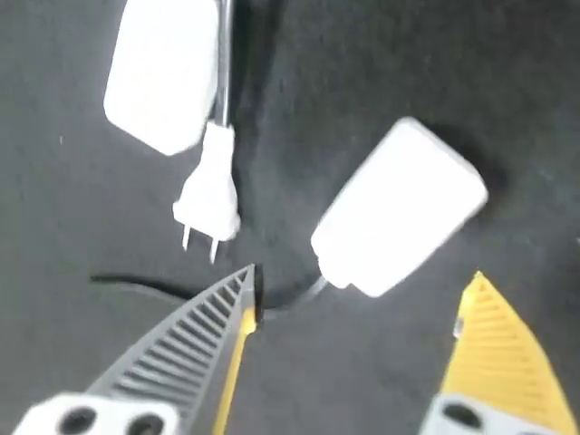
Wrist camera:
The white socket block at 399,222 and the two-prong plug at 209,194 differ in depth, and the closer of them is the white socket block.
Measured from the camera, the surface at 239,58 is 14.2 cm away.
Of the surface at 360,293 and the surface at 100,294, the camera is closer to the surface at 360,293.
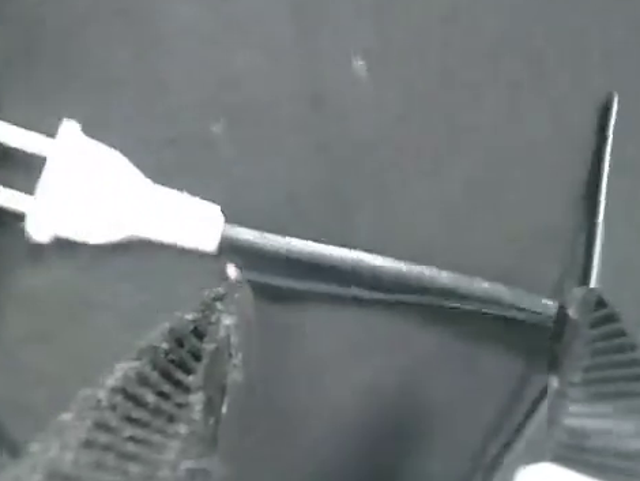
The white plug at 110,202 and the worktop at 417,32 differ in depth, and the closer of them is the white plug.
Measured from the camera, the surface at 392,120 is 16.2 cm away.
Of the surface at 462,383 and the surface at 8,187, the camera is closer to the surface at 8,187.
